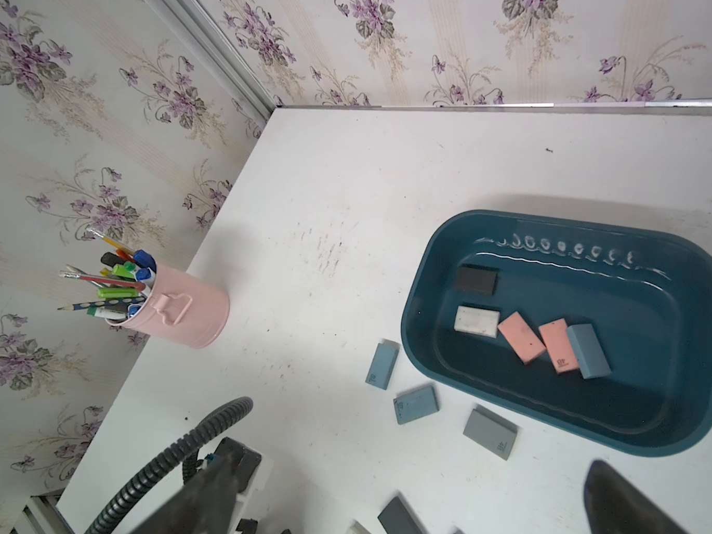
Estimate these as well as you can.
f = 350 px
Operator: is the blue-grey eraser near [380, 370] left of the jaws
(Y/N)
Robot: Y
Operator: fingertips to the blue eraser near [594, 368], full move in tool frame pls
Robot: right by 0.167m, down by 0.113m and forward by 0.182m
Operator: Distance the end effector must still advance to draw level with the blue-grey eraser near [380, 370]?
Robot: 0.247m
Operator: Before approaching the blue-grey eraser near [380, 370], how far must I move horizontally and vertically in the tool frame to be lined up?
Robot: left by 0.027m and down by 0.171m
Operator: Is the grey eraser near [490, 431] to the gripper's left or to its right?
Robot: right
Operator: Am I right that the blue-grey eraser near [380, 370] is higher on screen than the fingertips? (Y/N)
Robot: Y
